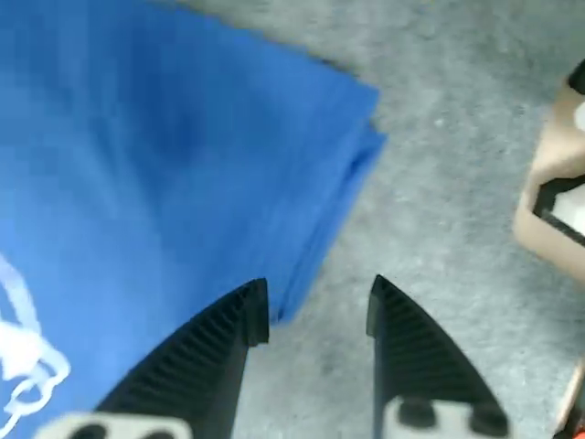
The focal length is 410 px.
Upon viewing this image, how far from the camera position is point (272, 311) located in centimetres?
20.2

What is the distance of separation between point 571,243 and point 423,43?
0.378ft

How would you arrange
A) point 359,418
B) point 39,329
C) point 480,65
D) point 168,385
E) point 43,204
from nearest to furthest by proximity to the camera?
point 168,385, point 480,65, point 43,204, point 39,329, point 359,418

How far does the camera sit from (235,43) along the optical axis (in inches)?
6.22

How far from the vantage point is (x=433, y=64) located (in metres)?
0.159

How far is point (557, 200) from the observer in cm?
17.7

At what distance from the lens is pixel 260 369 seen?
21.5cm

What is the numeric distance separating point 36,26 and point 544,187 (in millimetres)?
217

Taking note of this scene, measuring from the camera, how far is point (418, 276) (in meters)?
0.194

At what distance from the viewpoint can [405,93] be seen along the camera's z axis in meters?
0.164

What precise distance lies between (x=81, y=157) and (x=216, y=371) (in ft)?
0.409

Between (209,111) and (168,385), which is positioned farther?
(209,111)

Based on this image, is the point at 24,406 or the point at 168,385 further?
the point at 24,406

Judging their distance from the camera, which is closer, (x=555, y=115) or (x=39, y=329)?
(x=555, y=115)

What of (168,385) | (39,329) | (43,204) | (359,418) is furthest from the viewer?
(359,418)

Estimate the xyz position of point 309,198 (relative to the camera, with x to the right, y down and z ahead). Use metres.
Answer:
(0.008, -0.010, 0.180)

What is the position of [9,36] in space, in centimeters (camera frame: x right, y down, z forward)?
(-10.8, -7.1, 15.8)

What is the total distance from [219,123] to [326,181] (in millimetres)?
51

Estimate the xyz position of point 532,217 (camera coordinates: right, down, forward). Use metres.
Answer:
(0.108, -0.002, 0.185)

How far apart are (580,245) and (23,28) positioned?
252mm

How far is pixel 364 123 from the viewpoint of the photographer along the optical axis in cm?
16.7

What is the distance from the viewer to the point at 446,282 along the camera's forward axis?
7.68 inches

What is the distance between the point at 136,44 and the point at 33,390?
0.616 feet
